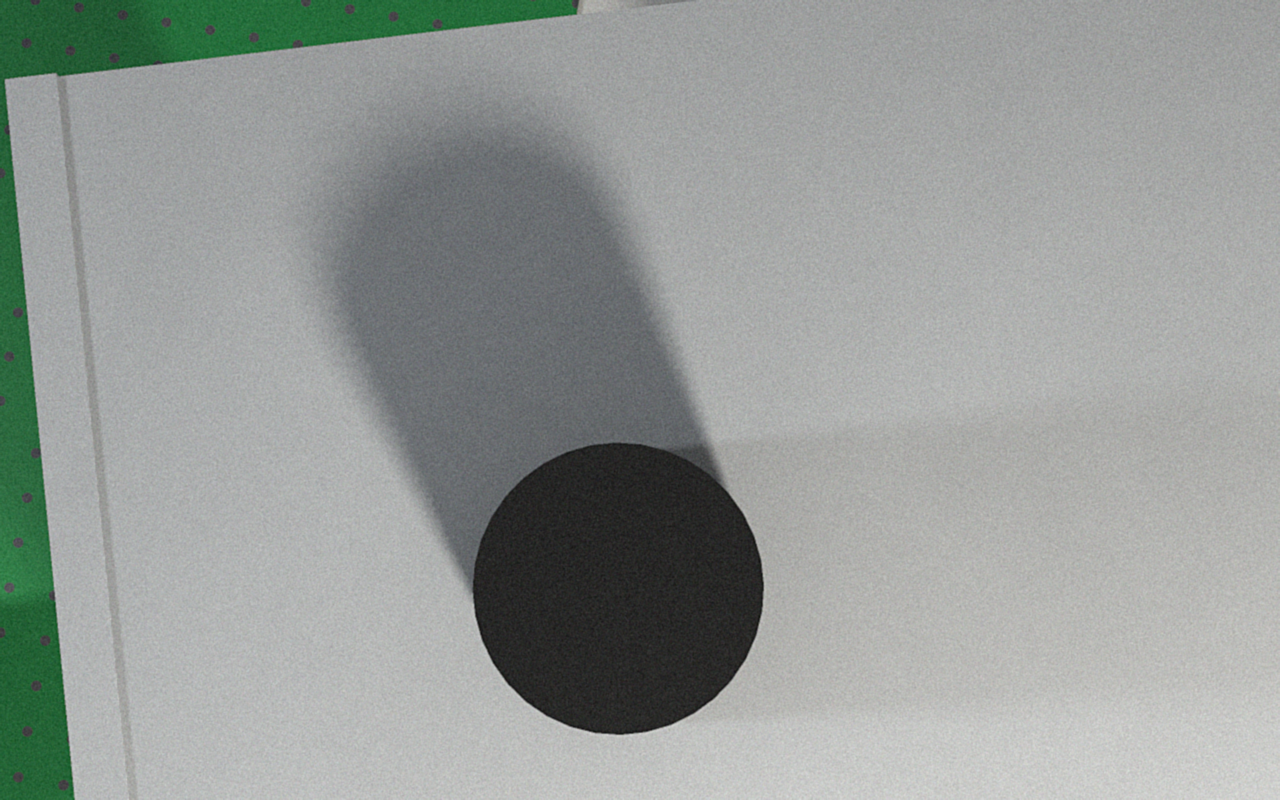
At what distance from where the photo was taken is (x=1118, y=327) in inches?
15.33

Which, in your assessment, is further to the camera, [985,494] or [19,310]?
[19,310]

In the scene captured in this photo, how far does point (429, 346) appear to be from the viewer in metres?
0.389

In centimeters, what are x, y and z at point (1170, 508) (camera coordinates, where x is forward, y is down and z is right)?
(38.7, 1.9, 9.2)

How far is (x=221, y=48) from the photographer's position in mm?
720

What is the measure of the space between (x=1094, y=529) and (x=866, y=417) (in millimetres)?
44

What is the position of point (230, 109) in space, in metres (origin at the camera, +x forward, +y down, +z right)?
(0.393, -0.051, -0.072)

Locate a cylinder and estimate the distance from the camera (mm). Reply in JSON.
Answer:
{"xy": [618, 588], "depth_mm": 357}

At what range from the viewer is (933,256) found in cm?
39.1

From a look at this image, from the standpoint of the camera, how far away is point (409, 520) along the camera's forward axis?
0.386 m

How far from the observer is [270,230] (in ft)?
1.283

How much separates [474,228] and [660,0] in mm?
348

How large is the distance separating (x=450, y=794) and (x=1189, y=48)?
0.183 m

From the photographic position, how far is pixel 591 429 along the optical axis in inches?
15.27

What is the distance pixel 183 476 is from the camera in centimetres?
38.7

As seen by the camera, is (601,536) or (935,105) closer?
(601,536)

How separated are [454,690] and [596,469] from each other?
5.3 centimetres
